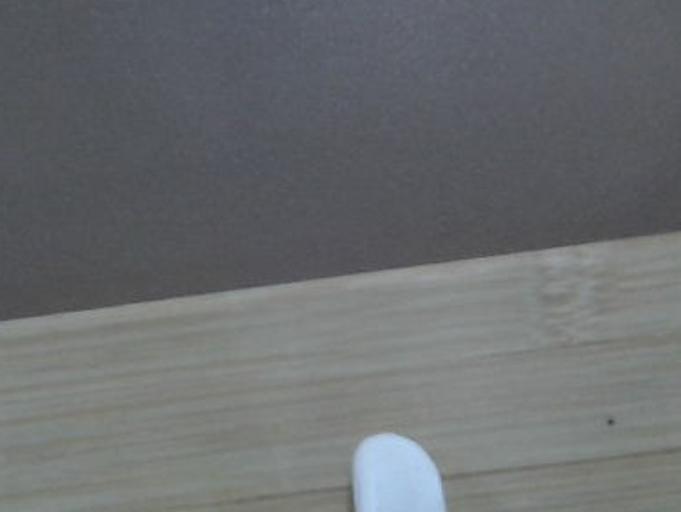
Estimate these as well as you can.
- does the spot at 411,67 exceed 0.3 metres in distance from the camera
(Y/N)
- N.
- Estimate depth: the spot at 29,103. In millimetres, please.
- 186 millimetres.
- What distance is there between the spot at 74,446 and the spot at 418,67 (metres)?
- 0.108 metres.
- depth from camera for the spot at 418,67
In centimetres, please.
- 18.6 centimetres.
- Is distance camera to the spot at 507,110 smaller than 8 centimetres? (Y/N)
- N.
